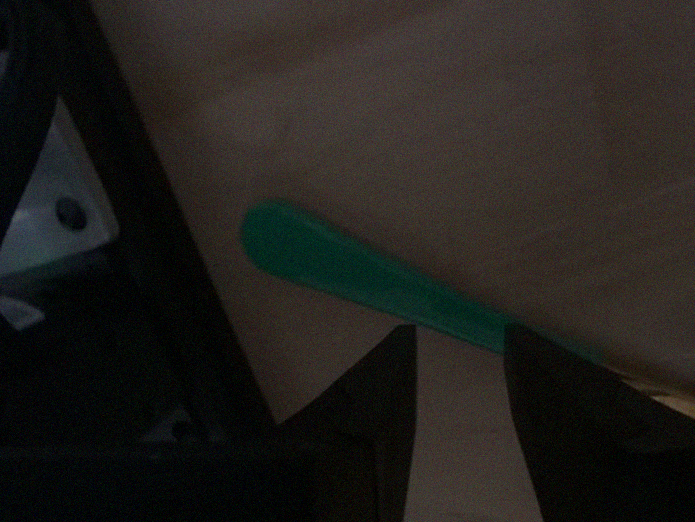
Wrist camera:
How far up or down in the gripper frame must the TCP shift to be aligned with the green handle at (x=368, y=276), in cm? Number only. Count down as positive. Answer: -0.8
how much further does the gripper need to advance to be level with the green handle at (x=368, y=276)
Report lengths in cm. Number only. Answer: 2.5
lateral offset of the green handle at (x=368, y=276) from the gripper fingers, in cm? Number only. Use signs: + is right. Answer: -2.3
